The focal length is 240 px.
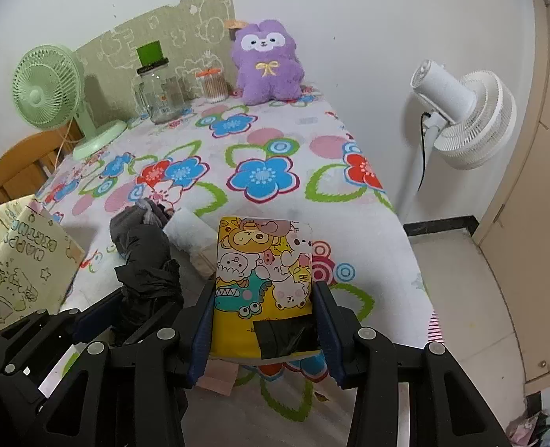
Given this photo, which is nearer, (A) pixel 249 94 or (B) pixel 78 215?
(B) pixel 78 215

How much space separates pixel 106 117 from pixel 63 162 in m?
0.186

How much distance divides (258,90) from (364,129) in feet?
1.225

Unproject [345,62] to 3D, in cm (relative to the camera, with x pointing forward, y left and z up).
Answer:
(50.0, -18.2, 41.0)

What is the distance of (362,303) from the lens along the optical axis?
15.6 cm

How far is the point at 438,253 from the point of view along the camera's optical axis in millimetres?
964

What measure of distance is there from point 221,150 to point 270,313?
0.273 meters

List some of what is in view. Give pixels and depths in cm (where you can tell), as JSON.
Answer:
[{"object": "beige door", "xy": [543, 192]}, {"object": "white floor fan", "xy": [460, 113], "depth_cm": 39.6}]

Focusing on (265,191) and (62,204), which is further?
(62,204)

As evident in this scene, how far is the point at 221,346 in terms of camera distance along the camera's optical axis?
0.306 ft

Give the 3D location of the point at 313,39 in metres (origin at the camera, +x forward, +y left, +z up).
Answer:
(0.459, -0.097, 0.445)

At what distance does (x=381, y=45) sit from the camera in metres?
0.458

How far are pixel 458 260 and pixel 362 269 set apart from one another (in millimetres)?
1115

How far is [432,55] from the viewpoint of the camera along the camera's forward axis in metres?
0.452

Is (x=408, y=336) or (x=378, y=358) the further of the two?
(x=408, y=336)

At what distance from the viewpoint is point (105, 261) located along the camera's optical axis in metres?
0.209

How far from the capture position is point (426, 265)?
93.3cm

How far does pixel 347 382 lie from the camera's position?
63mm
